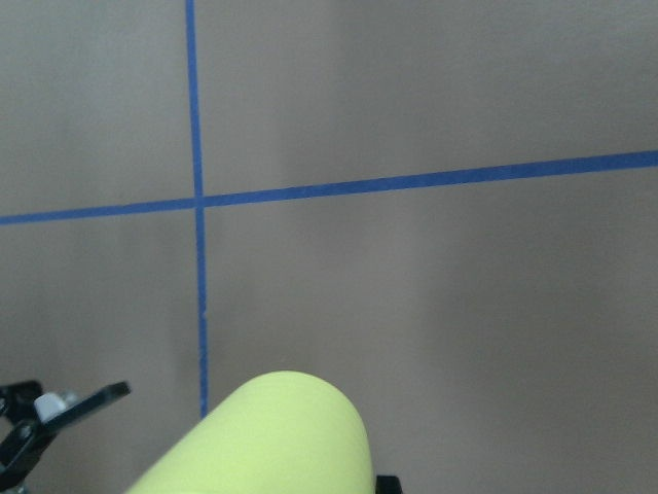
With point <426, 184> as zero, what's the depth of point <123, 191> in cm? about 12.3cm
With point <605, 144> as zero, what's the depth of point <337, 147> in cm? about 7.5cm
With point <538, 67> as zero, what's the depth of point <162, 353> in cm? about 14.3cm
I'd like the distance from the camera to point <387, 319>. [cm] about 37.3cm
What distance separates point <162, 353> from point <123, 191> in cm? about 16.7cm
In three-dimensional space, how far apart are point <538, 67> and point <337, 147> in cm? about 15.5cm
